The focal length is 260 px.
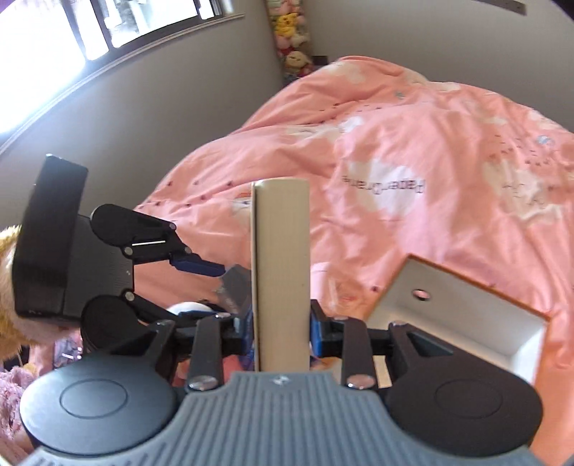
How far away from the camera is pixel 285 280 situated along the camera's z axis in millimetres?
120

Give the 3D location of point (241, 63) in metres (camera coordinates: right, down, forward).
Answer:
(-0.290, -1.251, 1.577)

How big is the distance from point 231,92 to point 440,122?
60.55 inches

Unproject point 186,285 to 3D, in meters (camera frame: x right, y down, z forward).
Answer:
(-0.150, 0.068, 0.398)

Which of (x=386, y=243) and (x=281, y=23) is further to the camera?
(x=281, y=23)

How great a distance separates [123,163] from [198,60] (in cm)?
77.9

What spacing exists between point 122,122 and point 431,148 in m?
1.397

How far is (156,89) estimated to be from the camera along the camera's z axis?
47.43 inches

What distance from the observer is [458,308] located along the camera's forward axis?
0.989ft

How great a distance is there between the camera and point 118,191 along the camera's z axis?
1.273 m

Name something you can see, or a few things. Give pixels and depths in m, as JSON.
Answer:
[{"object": "white box", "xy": [281, 272], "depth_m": 0.120}, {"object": "pink duvet", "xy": [413, 151], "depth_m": 0.472}]

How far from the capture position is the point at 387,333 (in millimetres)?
88

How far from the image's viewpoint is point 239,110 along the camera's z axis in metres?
1.759

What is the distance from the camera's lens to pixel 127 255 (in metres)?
0.189

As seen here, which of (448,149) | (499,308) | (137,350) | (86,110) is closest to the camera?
(137,350)

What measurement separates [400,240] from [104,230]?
1.470 ft

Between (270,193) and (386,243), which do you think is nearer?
(270,193)

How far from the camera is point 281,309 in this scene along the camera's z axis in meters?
0.121
